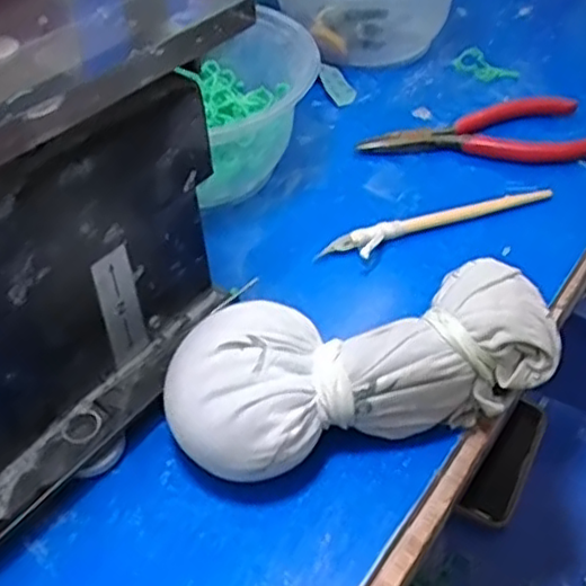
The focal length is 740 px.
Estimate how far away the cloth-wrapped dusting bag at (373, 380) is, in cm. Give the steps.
Opposite edges: (165, 413), (551, 314)
Real span across the view ~ 14.4 cm
Span in pixels = sqrt((551 - 165)**2 + (413 - 314)**2) = 398 px
Depth = focal length * real span / span in pixels = 740 * 14.4 / 398 = 26.8 cm
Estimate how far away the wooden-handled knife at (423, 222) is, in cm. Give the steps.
Opposite edges: (317, 258), (517, 194)
Real span across the view ~ 9.9 cm
Span in pixels = sqrt((517 - 317)**2 + (258 - 194)**2) = 210 px
Depth = focal length * real span / span in pixels = 740 * 9.9 / 210 = 34.9 cm
